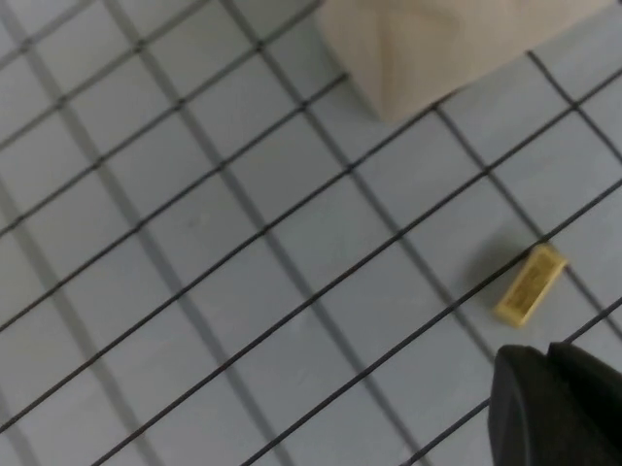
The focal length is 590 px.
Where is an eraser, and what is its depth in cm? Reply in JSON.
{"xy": [530, 283], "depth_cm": 25.8}
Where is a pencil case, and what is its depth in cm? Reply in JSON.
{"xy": [428, 49], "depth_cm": 25.3}
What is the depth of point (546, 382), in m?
0.093
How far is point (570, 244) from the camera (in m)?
0.277
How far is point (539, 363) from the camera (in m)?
0.101
